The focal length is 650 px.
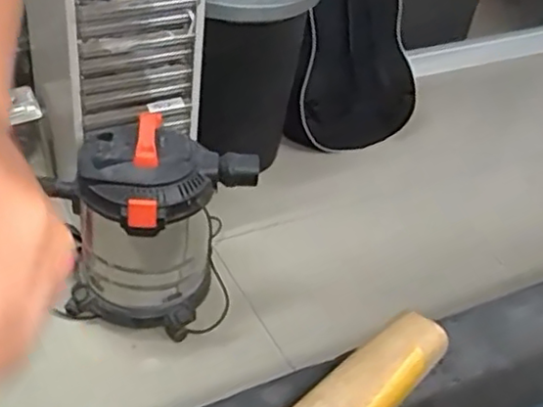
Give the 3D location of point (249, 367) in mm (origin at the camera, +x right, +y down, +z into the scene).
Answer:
(-52, 324, 1322)

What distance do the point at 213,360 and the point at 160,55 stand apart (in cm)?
62.7

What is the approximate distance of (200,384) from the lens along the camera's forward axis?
128.4cm

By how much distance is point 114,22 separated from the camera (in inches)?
47.77

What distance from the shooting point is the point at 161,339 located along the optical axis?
129.5cm

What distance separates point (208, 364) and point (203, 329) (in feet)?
0.23

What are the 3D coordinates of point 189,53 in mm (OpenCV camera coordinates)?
(-174, -311, 1309)

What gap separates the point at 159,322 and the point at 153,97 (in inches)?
18.26

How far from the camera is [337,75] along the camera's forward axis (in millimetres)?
1809

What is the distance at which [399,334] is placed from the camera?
37.9 cm

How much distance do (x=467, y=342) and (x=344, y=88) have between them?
4.810ft

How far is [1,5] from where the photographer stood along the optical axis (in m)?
0.30

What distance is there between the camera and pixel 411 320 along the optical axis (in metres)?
0.39

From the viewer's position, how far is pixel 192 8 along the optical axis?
1.25 meters

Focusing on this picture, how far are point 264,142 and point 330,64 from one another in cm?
35.7

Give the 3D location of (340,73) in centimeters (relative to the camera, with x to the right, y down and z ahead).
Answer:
(17.8, -35.9, 181.2)

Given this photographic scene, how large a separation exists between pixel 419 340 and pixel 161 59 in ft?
3.38

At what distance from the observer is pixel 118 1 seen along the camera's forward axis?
118.9 centimetres
